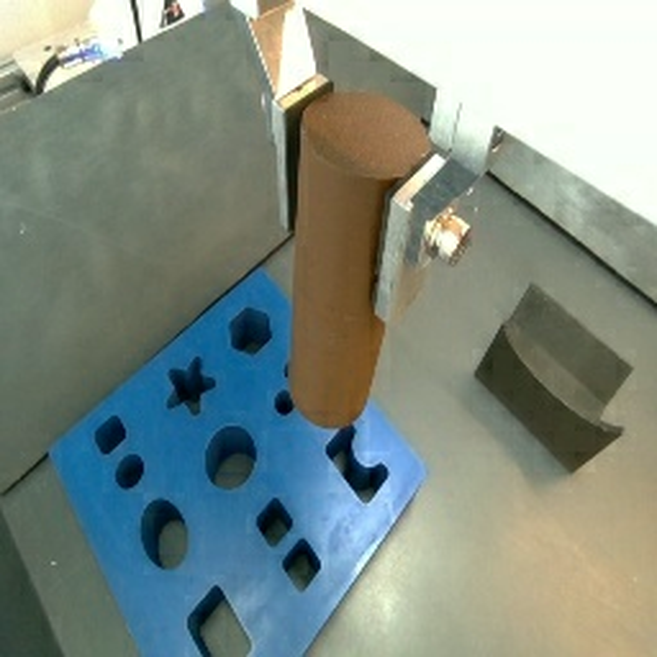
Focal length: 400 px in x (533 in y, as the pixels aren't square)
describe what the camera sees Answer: A gripper holds a brown cylinder above a blue board with variously shaped holes, with a dark block with a curved cutout lying on the grey surface to the right.
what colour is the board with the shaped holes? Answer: Blue
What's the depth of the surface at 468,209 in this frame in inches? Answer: 22.3in
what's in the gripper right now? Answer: The gripper is holding a brown cylinder between its two metal fingers.
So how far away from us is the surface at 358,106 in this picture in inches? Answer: 5.2in
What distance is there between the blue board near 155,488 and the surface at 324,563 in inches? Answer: 5.7in
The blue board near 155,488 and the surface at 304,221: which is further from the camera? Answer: the blue board near 155,488
